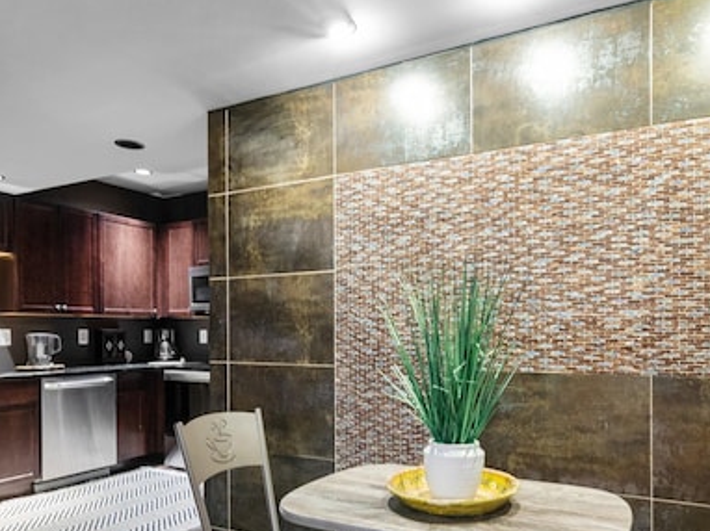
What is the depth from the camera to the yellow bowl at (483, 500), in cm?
147.2
